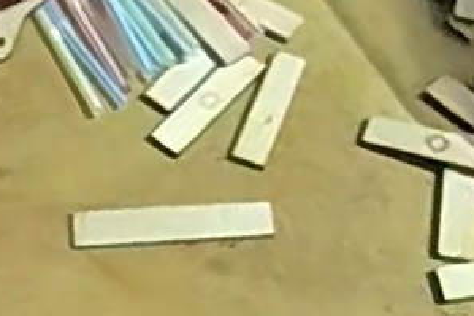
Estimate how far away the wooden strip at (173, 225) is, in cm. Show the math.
Edge pixels: (70, 230), (274, 217)
True span: about 8.2 cm
Span in the image = sqrt((274 - 70)^2 + (230 - 217)^2) = 204 px
Focal length: about 980 px
Depth = focal length * true span / span in the image = 980 * 8.2 / 204 = 39.4 cm
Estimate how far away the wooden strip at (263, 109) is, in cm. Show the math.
Edge pixels: (292, 53), (246, 163)
True span: about 5.1 cm
Span in the image = sqrt((292 - 246)^2 + (163 - 53)^2) = 119 px
Depth = focal length * true span / span in the image = 980 * 5.1 / 119 = 42.0 cm
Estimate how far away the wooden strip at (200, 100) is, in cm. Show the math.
Edge pixels: (162, 147), (253, 56)
True span: about 5.5 cm
Span in the image = sqrt((253 - 162)^2 + (147 - 56)^2) = 129 px
Depth = focal length * true span / span in the image = 980 * 5.5 / 129 = 41.8 cm
